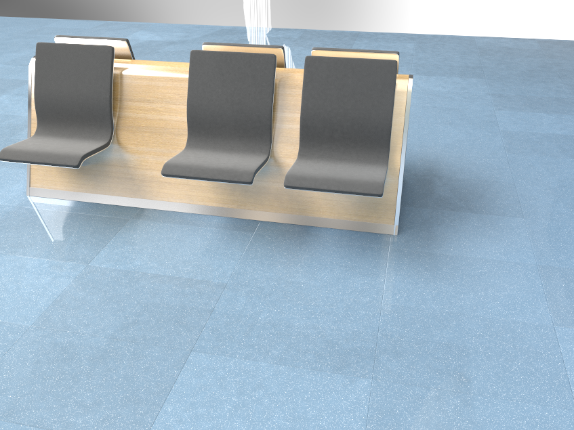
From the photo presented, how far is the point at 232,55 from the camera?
10.8 feet

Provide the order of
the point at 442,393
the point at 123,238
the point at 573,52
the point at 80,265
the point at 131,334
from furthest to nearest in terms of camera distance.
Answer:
the point at 573,52 > the point at 123,238 > the point at 80,265 > the point at 131,334 > the point at 442,393

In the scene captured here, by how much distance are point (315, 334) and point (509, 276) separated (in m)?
1.06

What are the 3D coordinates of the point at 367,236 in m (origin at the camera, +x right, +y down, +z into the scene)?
(0.44, 0.12, 3.29)

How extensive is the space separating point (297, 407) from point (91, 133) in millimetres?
2142

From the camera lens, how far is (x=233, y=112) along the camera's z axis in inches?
131

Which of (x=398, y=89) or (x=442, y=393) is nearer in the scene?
(x=442, y=393)

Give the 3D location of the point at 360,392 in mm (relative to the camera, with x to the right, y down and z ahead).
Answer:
(277, 667, 2281)

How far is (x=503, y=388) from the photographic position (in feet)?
7.55

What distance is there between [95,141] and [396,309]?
198 centimetres

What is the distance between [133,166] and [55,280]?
2.96 feet

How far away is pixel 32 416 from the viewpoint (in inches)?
85.7

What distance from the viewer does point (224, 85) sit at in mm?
3307

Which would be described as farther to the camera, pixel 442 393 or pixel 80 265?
pixel 80 265

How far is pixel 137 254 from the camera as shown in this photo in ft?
10.3

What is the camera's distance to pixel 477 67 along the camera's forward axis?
252 inches

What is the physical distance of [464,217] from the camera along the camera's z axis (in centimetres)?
348

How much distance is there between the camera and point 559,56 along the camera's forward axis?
22.3ft

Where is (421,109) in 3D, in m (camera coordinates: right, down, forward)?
(1.16, -0.91, 5.18)

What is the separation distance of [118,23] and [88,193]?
5.73 metres

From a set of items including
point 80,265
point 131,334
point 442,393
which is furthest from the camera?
point 80,265

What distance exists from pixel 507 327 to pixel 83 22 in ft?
26.1

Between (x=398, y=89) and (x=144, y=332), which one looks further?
(x=398, y=89)
